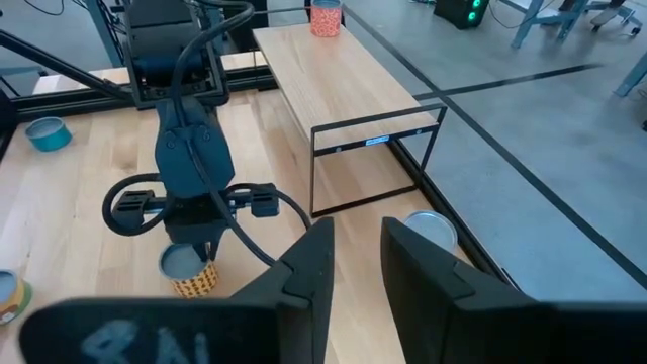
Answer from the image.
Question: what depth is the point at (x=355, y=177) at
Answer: Estimated at 606 mm.

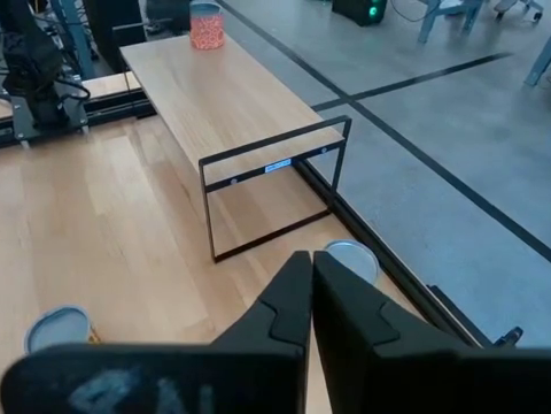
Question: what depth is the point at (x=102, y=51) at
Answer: Estimated at 2500 mm.

